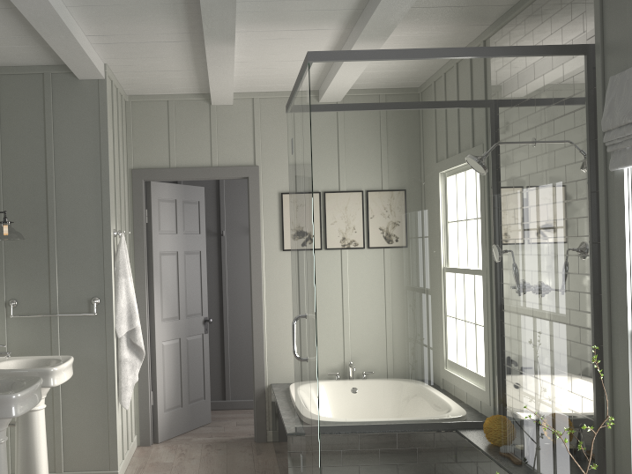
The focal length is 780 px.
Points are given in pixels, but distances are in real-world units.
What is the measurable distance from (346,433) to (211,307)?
4250 mm

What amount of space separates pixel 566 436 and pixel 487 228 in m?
0.95

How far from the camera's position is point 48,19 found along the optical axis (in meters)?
3.73

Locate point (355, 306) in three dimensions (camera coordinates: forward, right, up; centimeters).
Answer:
(334, 17, -29)

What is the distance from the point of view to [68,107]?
5.03 meters

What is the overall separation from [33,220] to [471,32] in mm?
2987

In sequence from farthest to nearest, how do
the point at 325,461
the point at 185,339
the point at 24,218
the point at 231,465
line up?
the point at 185,339
the point at 231,465
the point at 24,218
the point at 325,461

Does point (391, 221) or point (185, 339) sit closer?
point (391, 221)

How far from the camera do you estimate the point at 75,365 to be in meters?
5.00

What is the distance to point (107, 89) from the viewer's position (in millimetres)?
5089

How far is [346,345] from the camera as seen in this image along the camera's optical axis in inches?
131

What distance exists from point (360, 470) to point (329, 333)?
600 millimetres

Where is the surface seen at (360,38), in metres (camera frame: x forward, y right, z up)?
(4.39, 0.25, 1.10)

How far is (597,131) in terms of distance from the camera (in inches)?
135

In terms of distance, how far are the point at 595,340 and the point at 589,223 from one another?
50 cm

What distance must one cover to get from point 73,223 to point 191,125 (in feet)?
4.91

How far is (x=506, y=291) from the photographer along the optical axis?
3413 mm

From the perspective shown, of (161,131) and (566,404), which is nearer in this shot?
(566,404)

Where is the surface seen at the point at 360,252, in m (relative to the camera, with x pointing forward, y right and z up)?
(3.35, 0.19, -0.07)

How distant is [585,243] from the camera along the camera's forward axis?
11.3 ft

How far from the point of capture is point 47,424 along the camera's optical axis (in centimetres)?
497

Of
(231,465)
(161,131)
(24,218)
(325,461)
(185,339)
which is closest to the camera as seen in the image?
(325,461)

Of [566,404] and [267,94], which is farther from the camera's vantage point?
[267,94]
